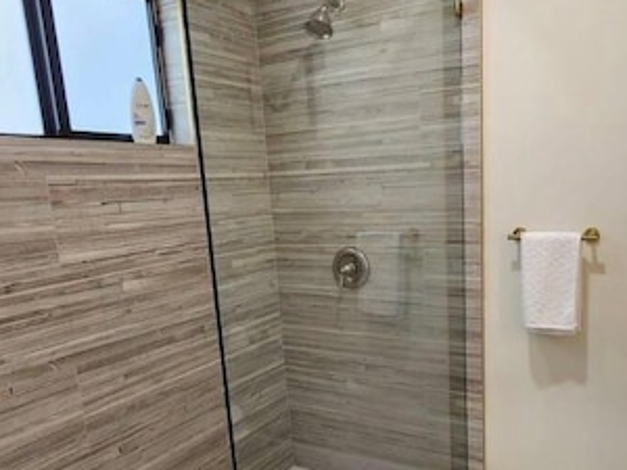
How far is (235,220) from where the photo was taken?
4.29 ft

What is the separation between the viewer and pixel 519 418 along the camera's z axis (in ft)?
6.06

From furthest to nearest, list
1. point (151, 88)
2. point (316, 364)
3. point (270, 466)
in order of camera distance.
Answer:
1. point (151, 88)
2. point (316, 364)
3. point (270, 466)

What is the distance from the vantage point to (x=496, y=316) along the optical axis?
1.87 metres

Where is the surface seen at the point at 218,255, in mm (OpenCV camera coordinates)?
(-191, 53, 1166)

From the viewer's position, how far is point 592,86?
5.28 feet

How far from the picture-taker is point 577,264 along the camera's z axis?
5.36 ft

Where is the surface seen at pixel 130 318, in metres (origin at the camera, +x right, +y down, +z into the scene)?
(-0.60, 0.30, 1.89)

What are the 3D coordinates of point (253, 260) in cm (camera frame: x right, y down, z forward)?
(-14, 7, 138)

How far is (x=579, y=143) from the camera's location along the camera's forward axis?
5.39ft

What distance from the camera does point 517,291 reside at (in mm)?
1820

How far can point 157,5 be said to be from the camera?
2139 millimetres

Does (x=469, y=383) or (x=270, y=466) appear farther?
(x=469, y=383)

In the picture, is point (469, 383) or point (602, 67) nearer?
point (602, 67)

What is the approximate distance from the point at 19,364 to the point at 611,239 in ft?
6.03

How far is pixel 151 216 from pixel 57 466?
2.79ft

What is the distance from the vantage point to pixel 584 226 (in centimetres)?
166

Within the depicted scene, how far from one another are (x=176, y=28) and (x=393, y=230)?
1.13 m

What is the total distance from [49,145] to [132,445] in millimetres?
1017

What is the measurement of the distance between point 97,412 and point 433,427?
118cm

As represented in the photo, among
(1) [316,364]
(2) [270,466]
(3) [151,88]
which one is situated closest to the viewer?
(2) [270,466]

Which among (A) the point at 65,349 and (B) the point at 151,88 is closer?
(A) the point at 65,349

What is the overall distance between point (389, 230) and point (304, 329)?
0.44 metres
